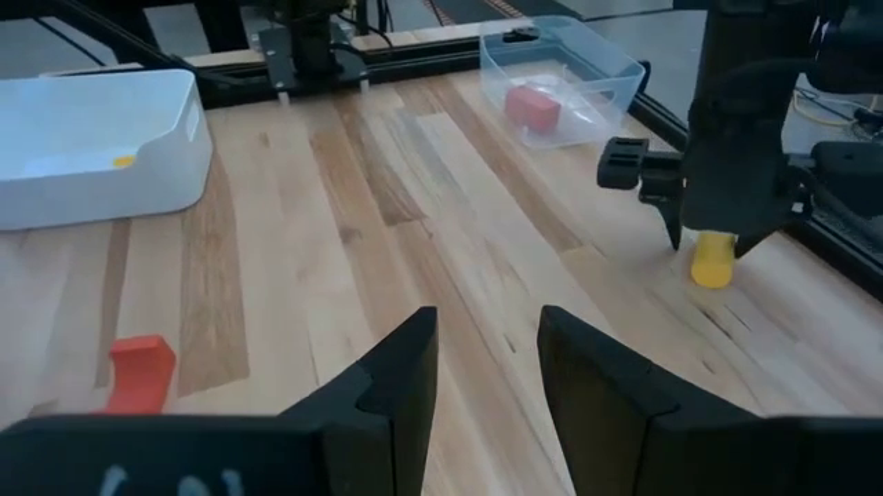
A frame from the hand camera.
**How wide does the red block seen at (531,109) measure?**
roughly 3.8 cm

